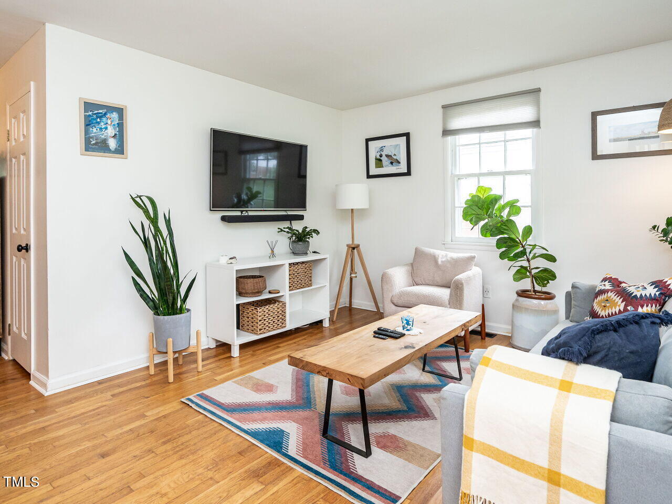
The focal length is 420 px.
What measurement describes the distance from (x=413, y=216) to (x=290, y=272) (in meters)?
1.53

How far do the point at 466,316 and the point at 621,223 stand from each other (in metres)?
1.64

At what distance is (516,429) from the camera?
1.18 m

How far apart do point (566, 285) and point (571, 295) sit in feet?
2.46

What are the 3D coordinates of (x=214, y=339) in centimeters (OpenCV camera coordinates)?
(-106, 77, 372)

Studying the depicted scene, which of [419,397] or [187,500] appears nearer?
[187,500]

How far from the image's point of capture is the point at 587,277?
11.8ft

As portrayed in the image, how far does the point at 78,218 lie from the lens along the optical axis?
2.88 meters

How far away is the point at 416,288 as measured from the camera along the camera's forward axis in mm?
3910

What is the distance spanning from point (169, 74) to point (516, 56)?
2.80 m

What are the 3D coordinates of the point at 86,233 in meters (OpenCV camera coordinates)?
(-1.72, -0.13, 2.92)

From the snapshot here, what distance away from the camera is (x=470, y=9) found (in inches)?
103

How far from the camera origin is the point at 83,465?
196cm

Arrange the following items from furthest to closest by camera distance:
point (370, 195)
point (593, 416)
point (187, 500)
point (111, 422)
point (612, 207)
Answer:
point (370, 195) → point (612, 207) → point (111, 422) → point (187, 500) → point (593, 416)

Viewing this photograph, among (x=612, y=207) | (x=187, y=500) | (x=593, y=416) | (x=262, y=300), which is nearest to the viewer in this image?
(x=593, y=416)

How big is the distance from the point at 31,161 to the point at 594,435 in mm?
3421

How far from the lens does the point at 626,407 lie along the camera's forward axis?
3.74 feet

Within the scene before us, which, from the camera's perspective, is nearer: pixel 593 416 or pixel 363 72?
pixel 593 416

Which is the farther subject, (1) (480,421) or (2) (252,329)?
(2) (252,329)

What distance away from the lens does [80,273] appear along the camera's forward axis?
2896 millimetres

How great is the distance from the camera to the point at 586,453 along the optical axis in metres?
1.08

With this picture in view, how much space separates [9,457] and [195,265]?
1851 millimetres

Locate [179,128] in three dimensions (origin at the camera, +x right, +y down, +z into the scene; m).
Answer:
(-1.28, -1.01, 3.46)
